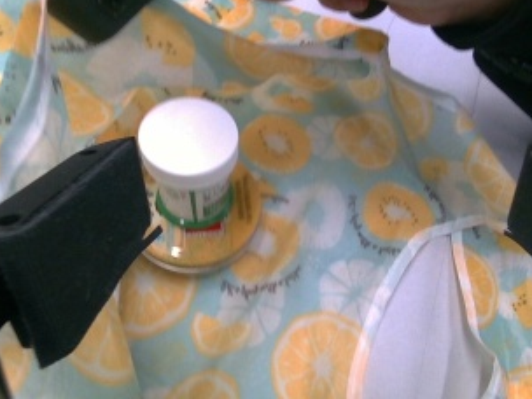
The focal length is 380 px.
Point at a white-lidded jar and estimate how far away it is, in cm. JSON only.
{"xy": [188, 132], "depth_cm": 15.9}
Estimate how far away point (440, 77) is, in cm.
32.8
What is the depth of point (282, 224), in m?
0.227
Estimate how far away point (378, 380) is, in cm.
19.4
